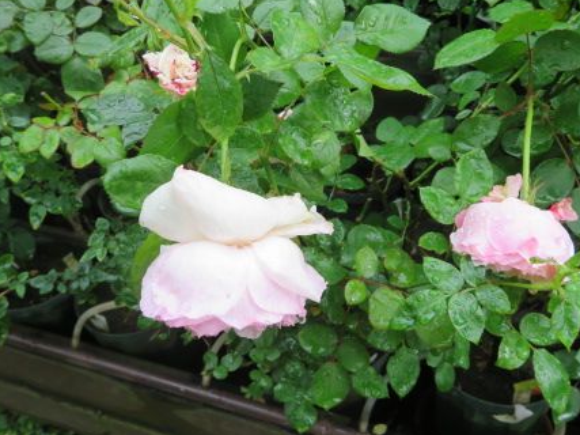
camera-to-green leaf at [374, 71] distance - 53.7 cm
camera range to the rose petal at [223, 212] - 50.7 cm
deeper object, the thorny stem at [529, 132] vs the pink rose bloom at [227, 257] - the thorny stem
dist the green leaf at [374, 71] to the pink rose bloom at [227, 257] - 15.1 cm
